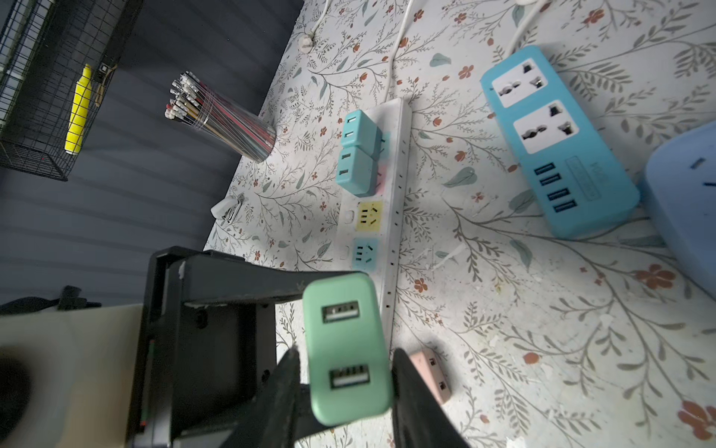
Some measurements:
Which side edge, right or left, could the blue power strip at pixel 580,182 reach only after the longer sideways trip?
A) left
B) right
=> A
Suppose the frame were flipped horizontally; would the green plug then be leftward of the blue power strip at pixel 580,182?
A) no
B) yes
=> A
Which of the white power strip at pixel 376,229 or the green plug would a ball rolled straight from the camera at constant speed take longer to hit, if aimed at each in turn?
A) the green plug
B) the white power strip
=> B
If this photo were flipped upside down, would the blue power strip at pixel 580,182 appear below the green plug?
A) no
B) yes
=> B
